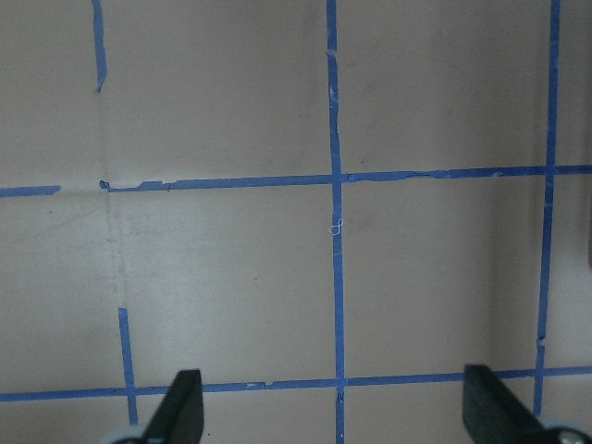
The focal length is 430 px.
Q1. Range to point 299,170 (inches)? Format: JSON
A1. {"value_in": 18.5}

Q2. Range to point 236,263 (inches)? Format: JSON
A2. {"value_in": 19.0}

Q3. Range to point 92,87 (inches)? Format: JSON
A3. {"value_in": 17.8}

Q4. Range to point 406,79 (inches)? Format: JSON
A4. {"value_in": 18.0}

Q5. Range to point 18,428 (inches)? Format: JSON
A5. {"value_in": 19.9}

